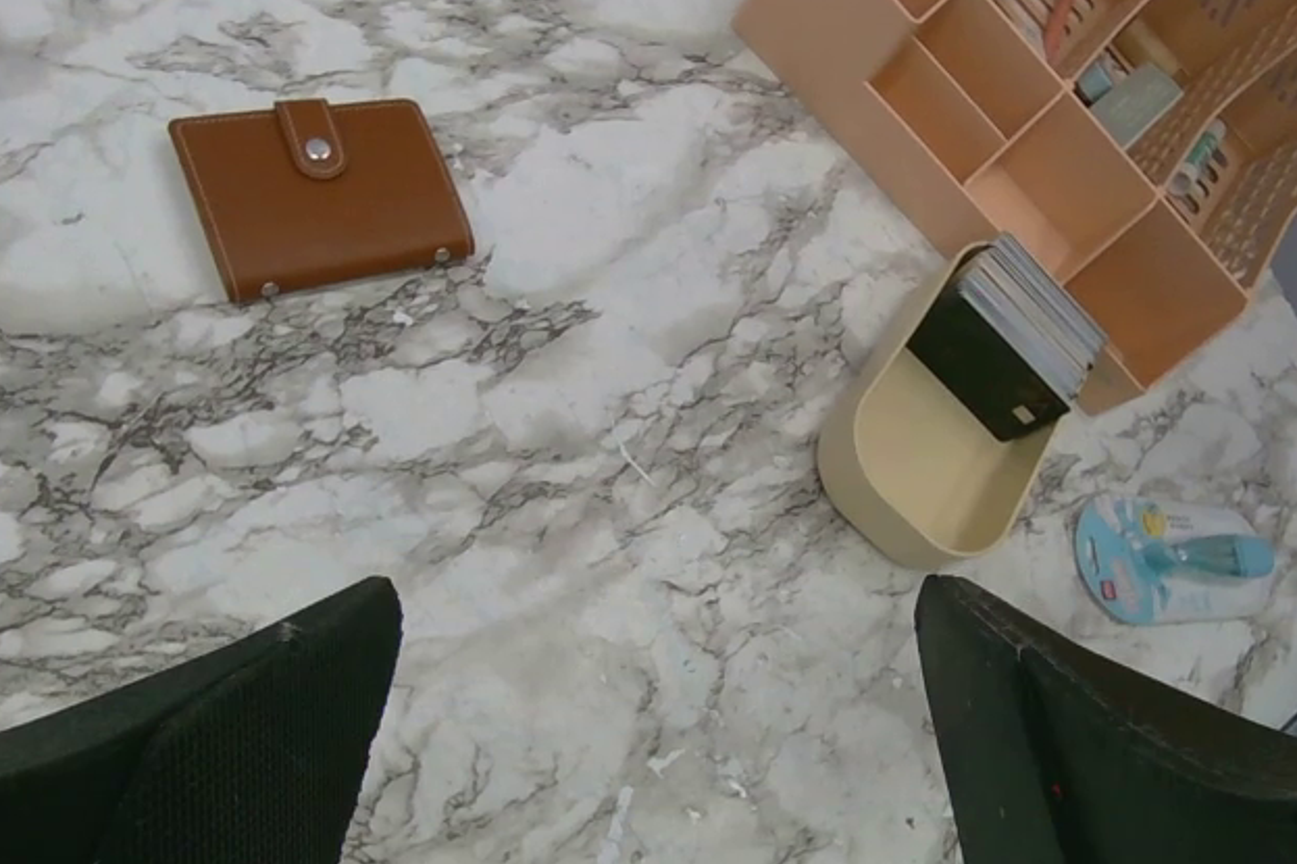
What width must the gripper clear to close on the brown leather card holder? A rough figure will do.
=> 10 centimetres
